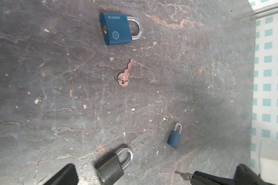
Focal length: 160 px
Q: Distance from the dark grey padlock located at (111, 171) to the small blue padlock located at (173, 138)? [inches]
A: 5.0 inches.
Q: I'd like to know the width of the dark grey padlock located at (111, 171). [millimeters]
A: 33 millimeters.
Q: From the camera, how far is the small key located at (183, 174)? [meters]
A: 0.319 meters.
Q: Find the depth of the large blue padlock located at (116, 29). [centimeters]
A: 20.6 centimeters.
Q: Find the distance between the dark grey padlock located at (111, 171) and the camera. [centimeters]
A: 19.8 centimeters.
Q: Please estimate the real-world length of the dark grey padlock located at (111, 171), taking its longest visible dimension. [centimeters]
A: 5.4 centimeters.
